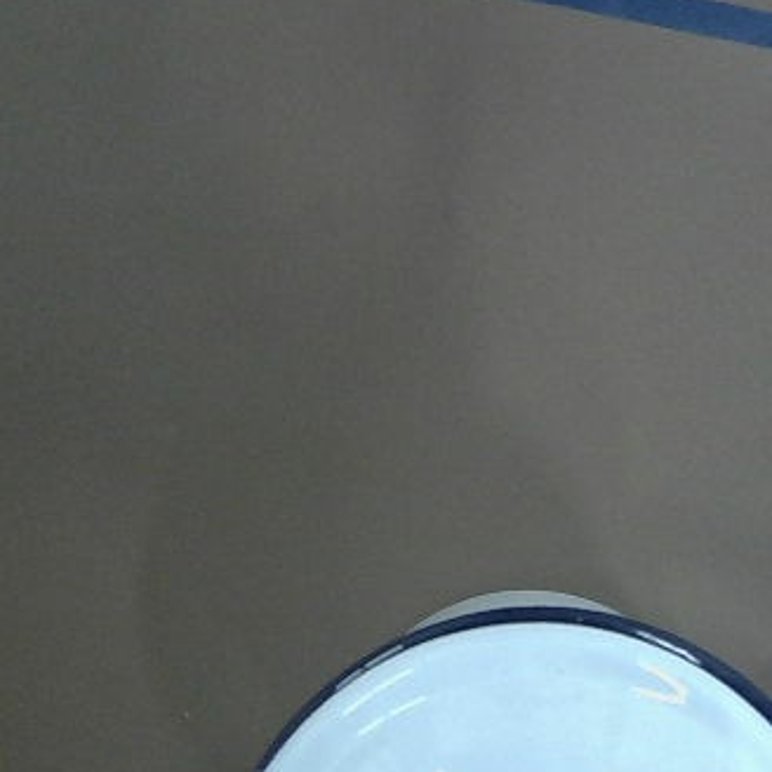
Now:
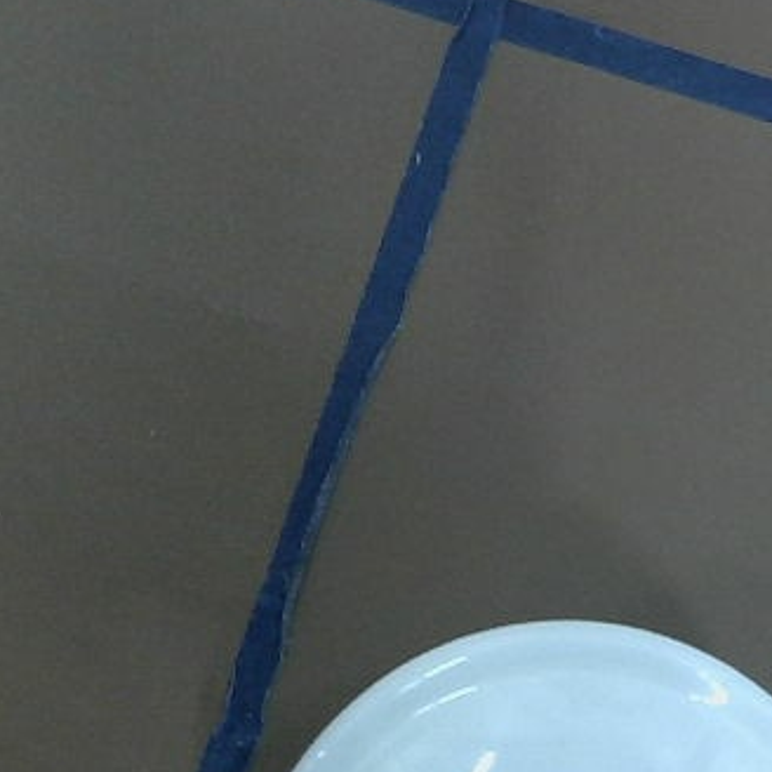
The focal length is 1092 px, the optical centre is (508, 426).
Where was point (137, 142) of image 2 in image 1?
out of view
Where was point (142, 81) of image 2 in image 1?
out of view
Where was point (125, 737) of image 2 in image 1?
out of view
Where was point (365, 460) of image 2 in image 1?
out of view
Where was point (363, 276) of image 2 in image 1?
out of view
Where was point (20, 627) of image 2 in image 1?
out of view
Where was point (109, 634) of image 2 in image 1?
out of view
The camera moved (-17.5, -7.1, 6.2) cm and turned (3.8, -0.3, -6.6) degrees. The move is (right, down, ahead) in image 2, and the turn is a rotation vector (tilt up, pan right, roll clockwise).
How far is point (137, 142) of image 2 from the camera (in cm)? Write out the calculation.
Same point in image 1: out of view, so can't triangulate
Estimated depth ≈ 24.3 cm
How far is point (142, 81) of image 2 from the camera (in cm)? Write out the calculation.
Same point in image 1: out of view, so can't triangulate
Estimated depth ≈ 24.4 cm
